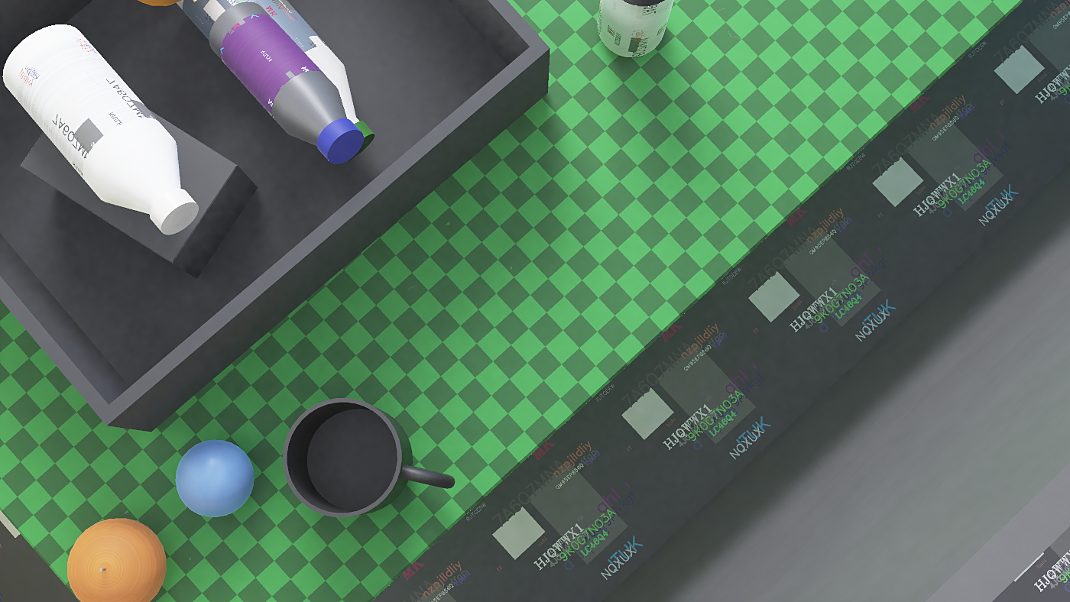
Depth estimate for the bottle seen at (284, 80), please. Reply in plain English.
Somewhere near 40.1 inches.
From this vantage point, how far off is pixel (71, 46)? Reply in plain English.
It's roughly 40.0 inches from the lens.
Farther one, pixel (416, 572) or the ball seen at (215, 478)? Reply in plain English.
I think pixel (416, 572).
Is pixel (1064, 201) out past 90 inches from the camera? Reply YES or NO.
NO
